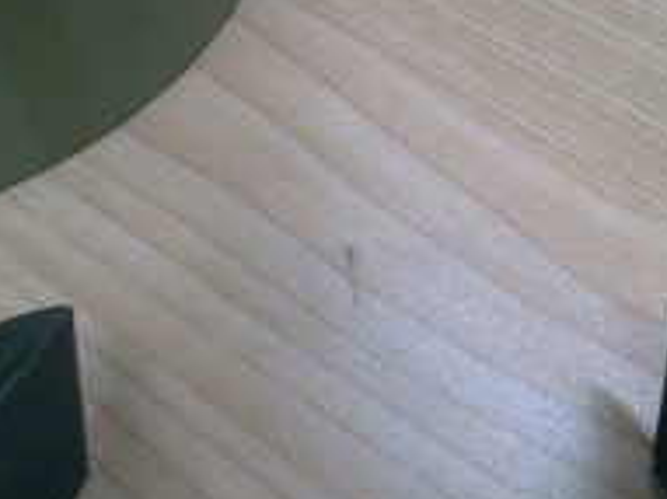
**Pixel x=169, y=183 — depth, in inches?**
4.9 in from the camera.

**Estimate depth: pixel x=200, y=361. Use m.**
It's 0.108 m away.

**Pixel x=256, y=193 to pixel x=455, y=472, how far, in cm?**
It comes to 5.4 cm.

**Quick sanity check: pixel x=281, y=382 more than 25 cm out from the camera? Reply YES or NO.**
NO.

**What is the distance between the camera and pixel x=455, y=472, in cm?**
Approximately 10.1 cm.

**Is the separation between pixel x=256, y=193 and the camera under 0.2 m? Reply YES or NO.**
YES.

